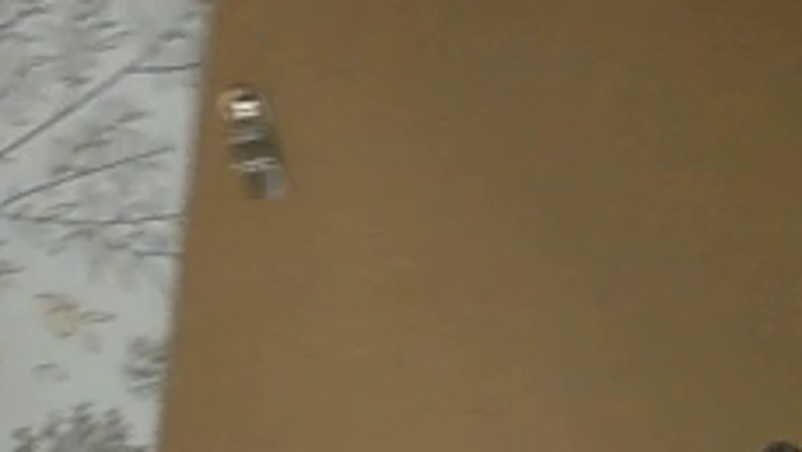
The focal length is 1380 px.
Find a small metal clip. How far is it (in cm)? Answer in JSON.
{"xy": [253, 155], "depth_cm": 28.2}
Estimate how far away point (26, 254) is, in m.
0.315
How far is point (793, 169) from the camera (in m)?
0.244
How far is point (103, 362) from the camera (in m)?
0.318
